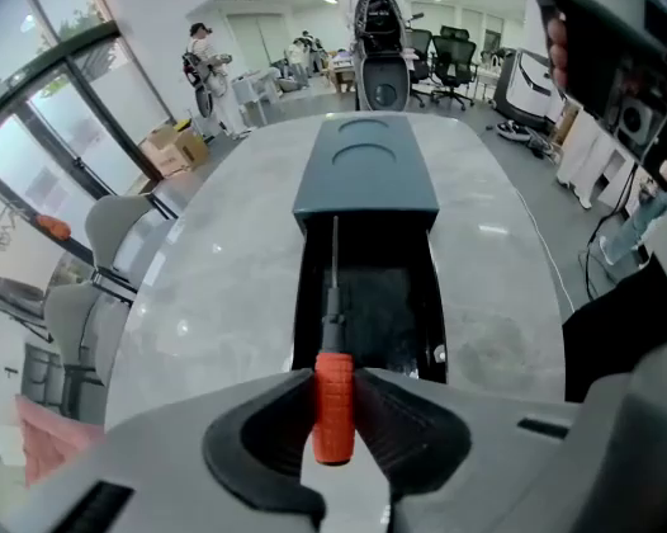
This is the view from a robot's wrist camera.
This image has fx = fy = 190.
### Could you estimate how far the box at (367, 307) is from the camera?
The distance between the lens and the box at (367, 307) is 7.6 in.

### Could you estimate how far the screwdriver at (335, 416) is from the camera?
The distance between the lens and the screwdriver at (335, 416) is 3.4 in.

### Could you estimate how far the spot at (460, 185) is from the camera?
The distance between the lens and the spot at (460, 185) is 10.4 in.

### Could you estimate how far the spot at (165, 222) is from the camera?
The distance between the lens and the spot at (165, 222) is 36.1 in.

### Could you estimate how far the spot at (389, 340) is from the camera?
The distance between the lens and the spot at (389, 340) is 6.8 in.

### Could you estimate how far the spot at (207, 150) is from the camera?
The distance between the lens and the spot at (207, 150) is 94.4 in.

